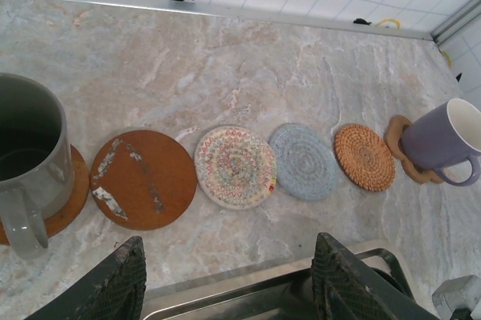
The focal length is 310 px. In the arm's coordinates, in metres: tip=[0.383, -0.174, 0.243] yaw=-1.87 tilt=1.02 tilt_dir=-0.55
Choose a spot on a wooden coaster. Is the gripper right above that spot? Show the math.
Wooden coaster: at (143, 180)
Where the gripper would land: (138, 290)
Error right in the image ≈ -0.007 m
Error up in the image ≈ 0.105 m
Image right, in the arm's axes = (cos(yaw), sin(yaw)) = (cos(-1.87), sin(-1.87)) = (-0.295, -0.956)
Image up, in the arm's axes = (-sin(yaw), cos(yaw)) = (0.956, -0.295)
Move = error right × image right + error up × image up = -0.007 × (-0.295, -0.956) + 0.105 × (0.956, -0.295) = (0.102, -0.024) m
Target = tip + move = (0.383, -0.174) + (0.102, -0.024) = (0.485, -0.198) m
Distance to move = √(0.102² + (-0.024)²) = 0.105 m
Lined up (within 0.02 m)? 0.105 ≥ 0.02, so no
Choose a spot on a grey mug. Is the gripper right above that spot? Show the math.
Grey mug: at (11, 169)
Where the gripper would land: (138, 290)
Error right in the image ≈ -0.126 m
Error up in the image ≈ 0.097 m
Image right, in the arm's axes = (cos(yaw), sin(yaw)) = (cos(-1.87), sin(-1.87)) = (-0.295, -0.956)
Image up, in the arm's axes = (-sin(yaw), cos(yaw)) = (0.956, -0.295)
Move = error right × image right + error up × image up = -0.126 × (-0.295, -0.956) + 0.097 × (0.956, -0.295) = (0.130, 0.092) m
Target = tip + move = (0.383, -0.174) + (0.130, 0.092) = (0.513, -0.082) m
Distance to move = √(0.130² + 0.092²) = 0.159 m
Lined up (within 0.02 m)? 0.159 ≥ 0.02, so no
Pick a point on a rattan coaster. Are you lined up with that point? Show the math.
Rattan coaster: at (363, 154)
Where the gripper would land: (138, 290)
Error right in the image ≈ 0.302 m
Error up in the image ≈ 0.184 m
Image right, in the arm's axes = (cos(yaw), sin(yaw)) = (cos(-1.87), sin(-1.87)) = (-0.295, -0.956)
Image up, in the arm's axes = (-sin(yaw), cos(yaw)) = (0.956, -0.295)
Move = error right × image right + error up × image up = 0.302 × (-0.295, -0.956) + 0.184 × (0.956, -0.295) = (0.087, -0.343) m
Target = tip + move = (0.383, -0.174) + (0.087, -0.343) = (0.470, -0.517) m
Distance to move = √(0.087² + (-0.343)²) = 0.354 m
Lined up (within 0.02 m)? 0.354 ≥ 0.02, so no
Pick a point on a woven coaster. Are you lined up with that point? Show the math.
Woven coaster: at (306, 162)
Where the gripper would land: (138, 290)
Error right in the image ≈ 0.200 m
Error up in the image ≈ 0.157 m
Image right, in the arm's axes = (cos(yaw), sin(yaw)) = (cos(-1.87), sin(-1.87)) = (-0.295, -0.956)
Image up, in the arm's axes = (-sin(yaw), cos(yaw)) = (0.956, -0.295)
Move = error right × image right + error up × image up = 0.200 × (-0.295, -0.956) + 0.157 × (0.956, -0.295) = (0.091, -0.238) m
Target = tip + move = (0.383, -0.174) + (0.091, -0.238) = (0.474, -0.412) m
Distance to move = √(0.091² + (-0.238)²) = 0.255 m
Lined up (within 0.02 m)? 0.255 ≥ 0.02, so no
